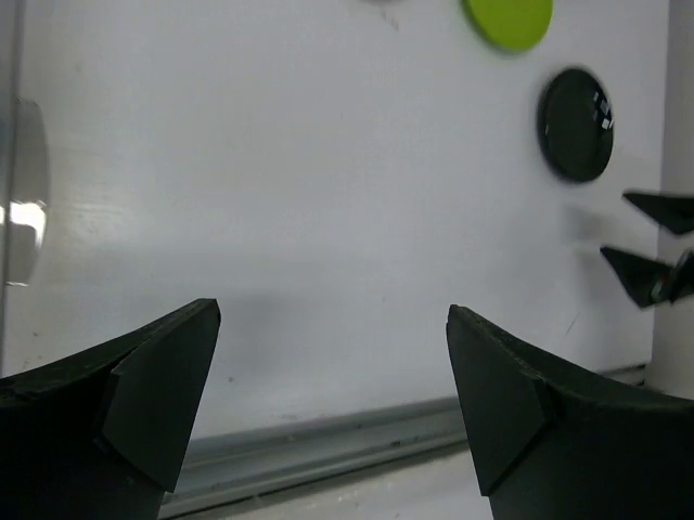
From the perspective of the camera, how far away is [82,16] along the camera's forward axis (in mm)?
288

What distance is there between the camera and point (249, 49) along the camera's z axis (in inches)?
13.65

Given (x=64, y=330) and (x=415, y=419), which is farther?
(x=415, y=419)

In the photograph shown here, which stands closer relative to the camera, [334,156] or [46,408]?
[46,408]

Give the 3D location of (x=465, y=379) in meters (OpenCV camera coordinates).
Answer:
(0.035, 0.034, 0.124)

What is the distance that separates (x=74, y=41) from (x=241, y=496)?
0.370 m

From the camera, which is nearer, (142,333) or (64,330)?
(142,333)

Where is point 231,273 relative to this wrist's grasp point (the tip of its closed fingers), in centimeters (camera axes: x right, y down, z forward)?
(-8.7, -0.9, 19.5)

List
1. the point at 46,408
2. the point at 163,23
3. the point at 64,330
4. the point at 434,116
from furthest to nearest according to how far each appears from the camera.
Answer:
the point at 434,116, the point at 163,23, the point at 64,330, the point at 46,408

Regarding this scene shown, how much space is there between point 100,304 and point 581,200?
584 mm

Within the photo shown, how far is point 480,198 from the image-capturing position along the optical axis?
19.08 inches

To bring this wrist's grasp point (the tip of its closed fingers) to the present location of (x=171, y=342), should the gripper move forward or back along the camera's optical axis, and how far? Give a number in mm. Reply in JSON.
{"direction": "back", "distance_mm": 37}

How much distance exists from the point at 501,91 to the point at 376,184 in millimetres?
215

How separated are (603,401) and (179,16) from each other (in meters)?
0.368

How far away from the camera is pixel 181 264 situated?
325mm

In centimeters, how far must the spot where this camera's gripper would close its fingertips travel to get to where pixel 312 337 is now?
24.0

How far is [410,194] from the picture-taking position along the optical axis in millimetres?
433

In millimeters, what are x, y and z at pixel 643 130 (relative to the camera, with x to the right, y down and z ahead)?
(466, -210, 663)

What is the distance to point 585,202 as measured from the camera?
1.925 ft

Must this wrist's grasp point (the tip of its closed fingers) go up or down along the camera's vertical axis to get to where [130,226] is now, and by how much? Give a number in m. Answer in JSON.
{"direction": "up", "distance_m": 0.044}

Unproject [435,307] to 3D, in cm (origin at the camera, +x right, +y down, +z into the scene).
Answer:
(9.4, 4.6, 45.5)

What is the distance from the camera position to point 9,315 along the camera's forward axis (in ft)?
0.894

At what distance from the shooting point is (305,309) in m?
0.379

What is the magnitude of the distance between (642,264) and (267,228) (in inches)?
17.41

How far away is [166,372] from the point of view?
4.29 inches

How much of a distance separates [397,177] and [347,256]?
97 millimetres

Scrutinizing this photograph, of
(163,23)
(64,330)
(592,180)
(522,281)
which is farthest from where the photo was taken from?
(592,180)
